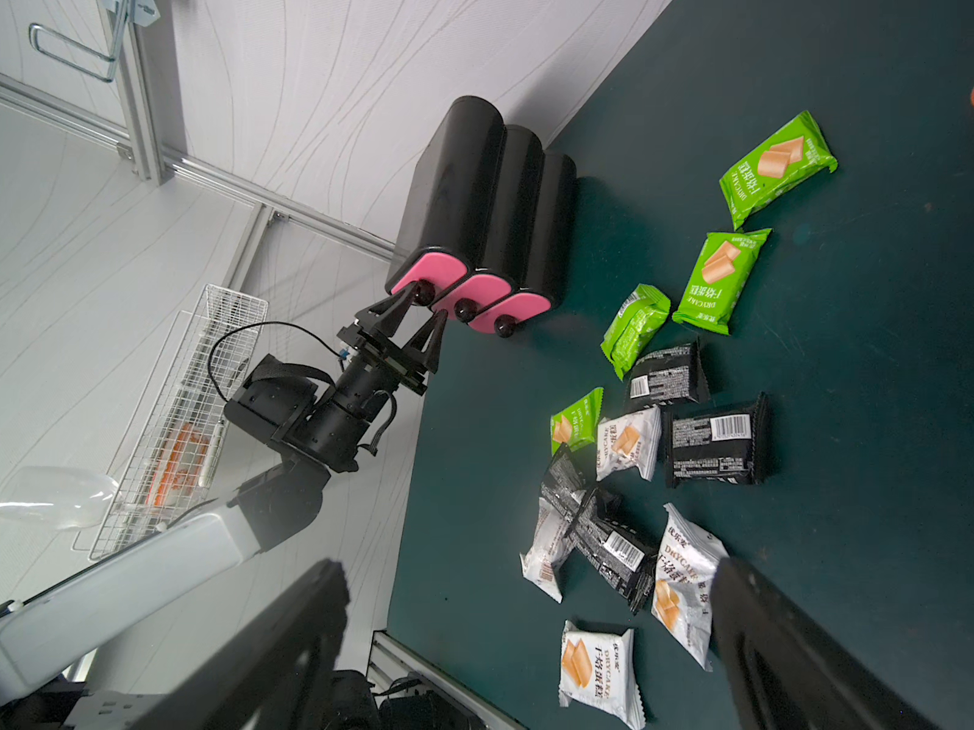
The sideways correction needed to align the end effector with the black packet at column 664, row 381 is 4.4 inches right.
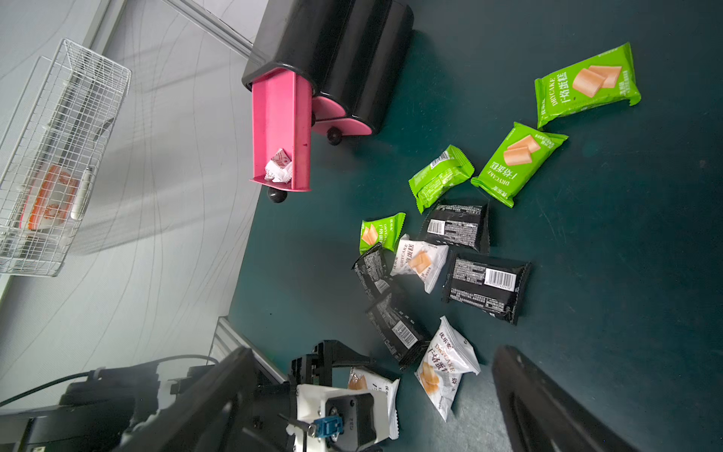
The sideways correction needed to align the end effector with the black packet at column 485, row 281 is 4.6 inches right.
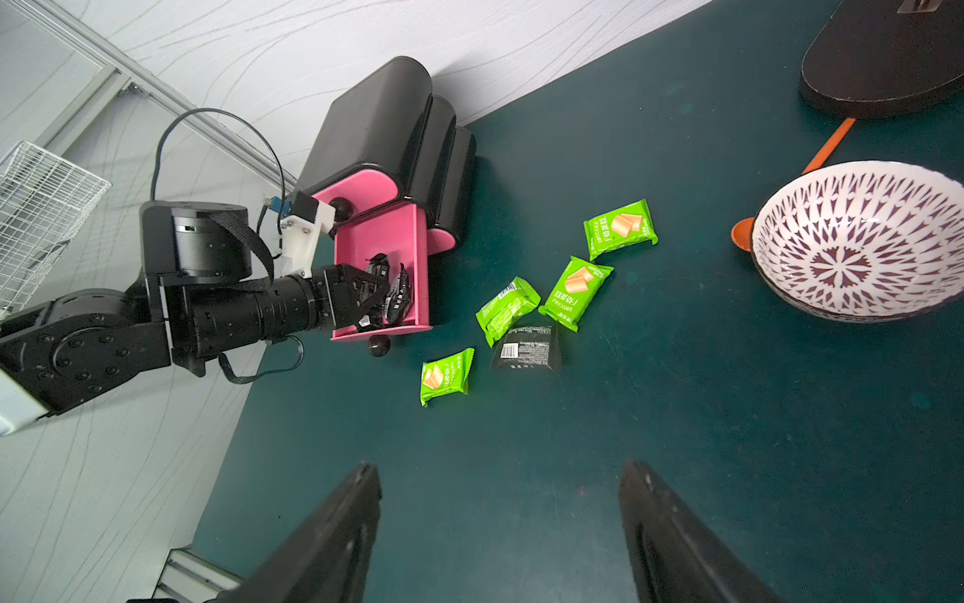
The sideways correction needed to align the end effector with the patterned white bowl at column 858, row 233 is 11.2 inches right.
